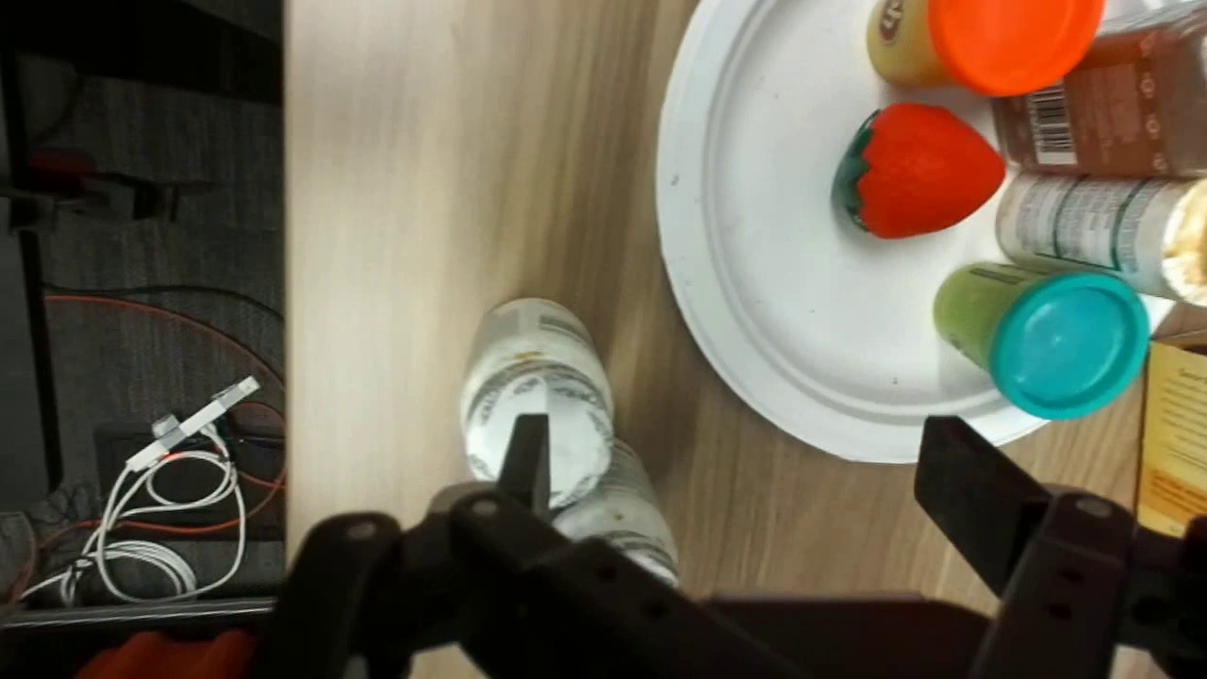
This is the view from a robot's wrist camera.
the red strawberry depth (from camera) - 21.6 centimetres
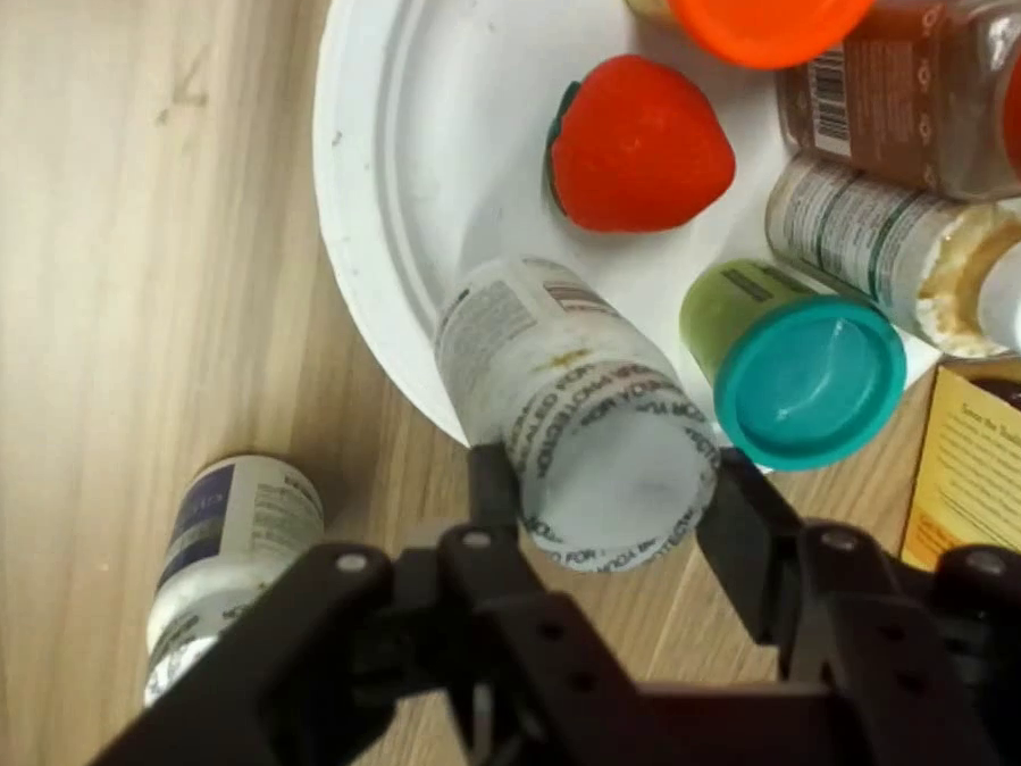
the teal-lid tub depth (from camera) - 22.9 centimetres
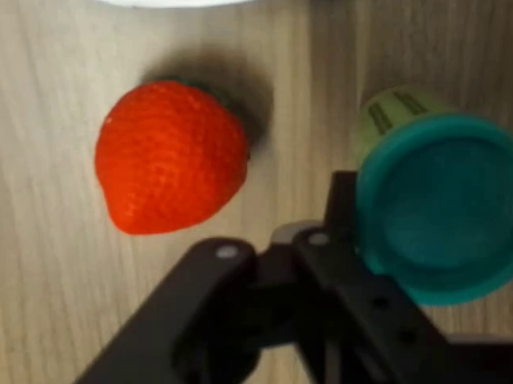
the red strawberry depth (from camera) - 16.0 centimetres
